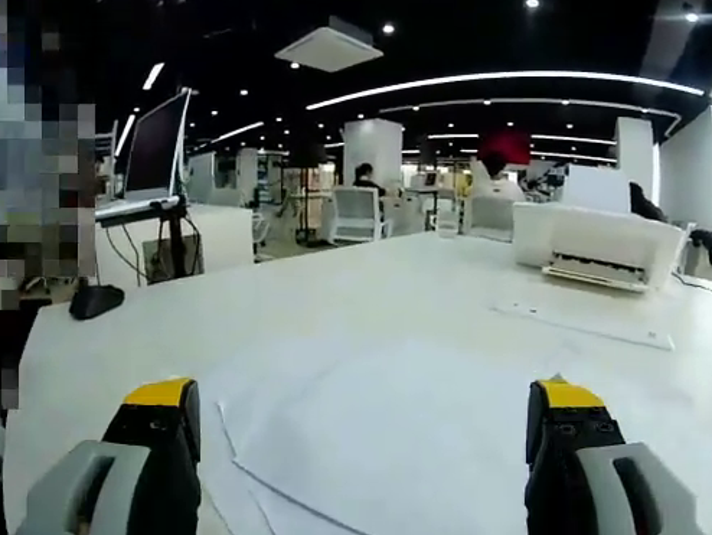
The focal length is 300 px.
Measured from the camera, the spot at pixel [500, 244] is 0.92 metres away.
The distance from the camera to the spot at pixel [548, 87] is 3.44 metres.
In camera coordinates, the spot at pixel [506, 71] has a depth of 3.06 metres.
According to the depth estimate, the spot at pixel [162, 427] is 0.06 metres from the camera.
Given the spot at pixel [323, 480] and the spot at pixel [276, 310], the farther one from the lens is the spot at pixel [276, 310].
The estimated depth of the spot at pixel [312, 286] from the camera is 0.49 metres.
